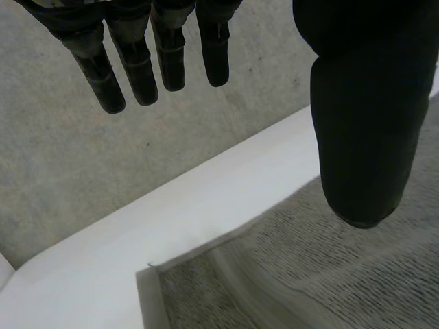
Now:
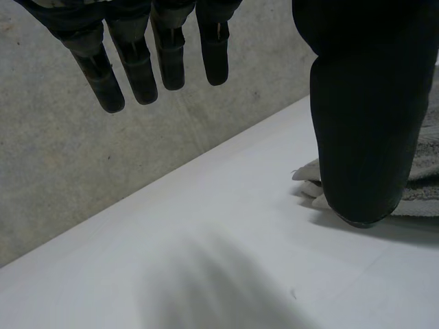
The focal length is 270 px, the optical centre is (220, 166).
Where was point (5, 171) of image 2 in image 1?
[51, 155]
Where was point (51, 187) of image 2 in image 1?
[93, 172]
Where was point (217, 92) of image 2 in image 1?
[256, 79]
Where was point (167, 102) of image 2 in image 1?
[205, 88]
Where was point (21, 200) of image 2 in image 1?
[65, 184]
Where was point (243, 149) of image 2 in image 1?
[286, 138]
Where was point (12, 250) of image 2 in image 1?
[56, 232]
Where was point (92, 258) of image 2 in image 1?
[140, 244]
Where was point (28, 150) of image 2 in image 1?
[71, 135]
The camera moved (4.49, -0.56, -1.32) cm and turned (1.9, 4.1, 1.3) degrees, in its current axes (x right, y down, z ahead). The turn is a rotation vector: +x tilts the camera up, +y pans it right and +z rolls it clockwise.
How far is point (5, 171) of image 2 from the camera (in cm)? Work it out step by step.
Match in image 1: (51, 155)
Lens distortion: small
With the camera's turn undone = (51, 155) rotated by (-1.9, -4.1, -1.3) degrees = (23, 168)
Parallax in x = 23 - 5 = 18 px
Pixels from centre = 23 - 220 = -197 px
Depth = (focal length · move right - pixels from centre · move ahead) / parallax = (270 · 4.49 - (-197) · (-1.32)) / 18 = (1212.3 - 260.04) / 18 = 952.26 / 18 = 52.9 cm
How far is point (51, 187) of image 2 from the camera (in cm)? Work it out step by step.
Match in image 1: (93, 172)
Lens distortion: small
With the camera's turn undone = (93, 172) rotated by (-1.9, -4.1, -1.3) degrees = (69, 185)
Parallax in x = 69 - 51 = 18 px
Pixels from centre = 69 - 220 = -151 px
Depth = (focal length · move right - pixels from centre · move ahead) / parallax = (270 · 4.49 - (-151) · (-1.32)) / 18 = (1212.3 - 199.32) / 18 = 1012.98 / 18 = 56.3 cm
